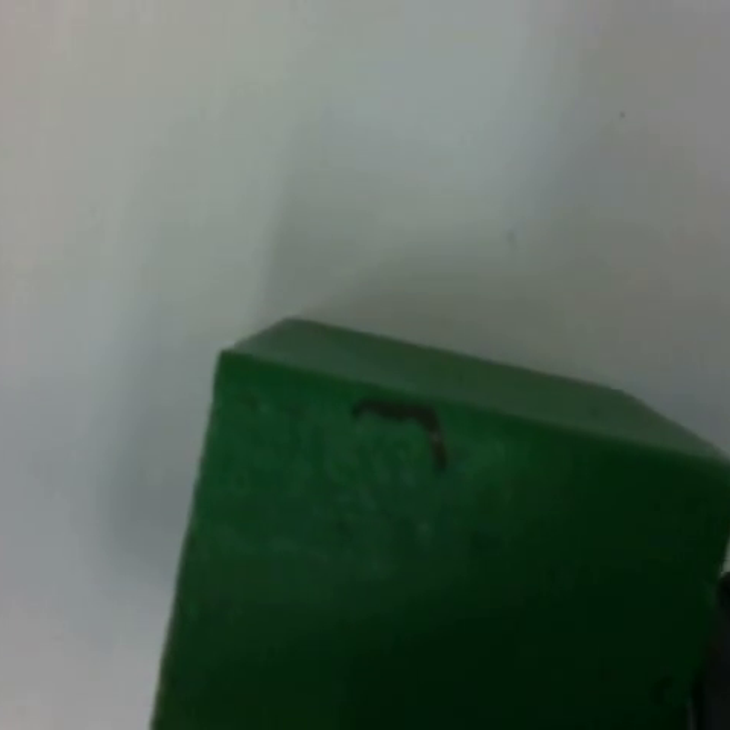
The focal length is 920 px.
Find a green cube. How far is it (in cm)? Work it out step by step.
Pixel: (447, 563)
Edges: (191, 518), (711, 614)
Size in the image = sqrt((711 - 191)**2 + (614 - 518)**2) = 529 px
Physical size ~ 5.2 cm
Distance from the camera = focal length * physical size / size in the image = 920 * 5.2 / 529 = 9.0 cm
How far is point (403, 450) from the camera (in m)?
0.091
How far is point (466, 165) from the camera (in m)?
0.134
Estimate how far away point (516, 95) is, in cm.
13.2
